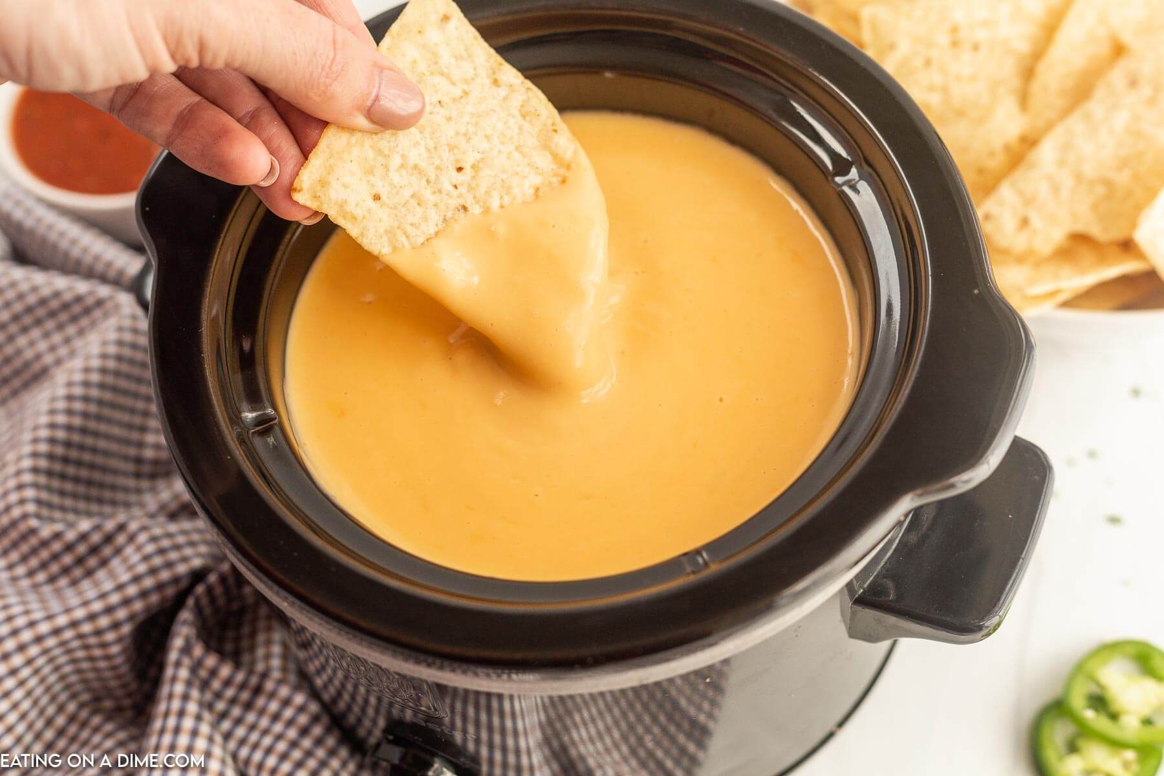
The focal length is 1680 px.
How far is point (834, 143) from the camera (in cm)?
44.0
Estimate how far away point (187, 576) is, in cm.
50.1
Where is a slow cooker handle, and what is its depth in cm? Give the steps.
Pixel: (956, 560)
Edge pixels: (858, 639), (1049, 471)
Size in pixels = sqrt((1049 - 858)**2 + (639 - 471)**2) = 254 px
Actual size ~ 6.3 cm
Depth = focal length * actual size / size in pixels = 1680 * 6.3 / 254 = 41.7 cm
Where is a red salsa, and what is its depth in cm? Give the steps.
Pixel: (78, 144)
Edge pixels: (13, 116), (145, 174)
Size in pixels = sqrt((145 - 13)**2 + (174 - 116)**2) = 144 px
Actual size ~ 5.3 cm
Depth = focal length * actual size / size in pixels = 1680 * 5.3 / 144 = 61.8 cm
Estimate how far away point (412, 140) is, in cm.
41.7
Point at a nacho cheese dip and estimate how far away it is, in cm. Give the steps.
Pixel: (615, 442)
Edge pixels: (312, 470), (848, 284)
Size in pixels = sqrt((848 - 312)**2 + (470 - 284)**2) = 567 px
Actual size ~ 14.8 cm
Depth = focal length * actual size / size in pixels = 1680 * 14.8 / 567 = 43.9 cm
